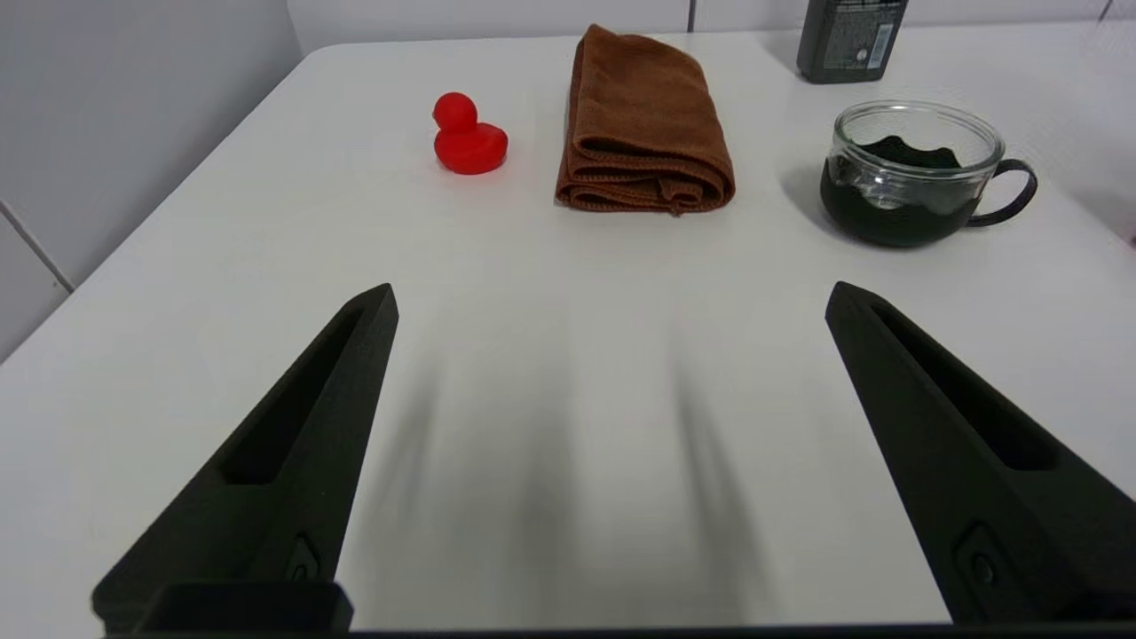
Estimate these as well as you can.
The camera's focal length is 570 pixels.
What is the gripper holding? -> The gripper isn't holding anything; its jaws are open and empty.
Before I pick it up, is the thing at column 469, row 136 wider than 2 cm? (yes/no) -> Yes.
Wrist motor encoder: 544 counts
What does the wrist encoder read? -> The wrist motor encoder reads 544 counts.
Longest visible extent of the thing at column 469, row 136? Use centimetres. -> Roughly 5.1 cm.
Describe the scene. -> A white surface holds a small red object, a folded brown cloth, a clear glass cup with a black lower part and handle, and a dark box at the back. Two black gripper jaws are open in the foreground. Pale walls or panels are behind and to the left of the surface.
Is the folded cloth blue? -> No, the folded cloth is brown.
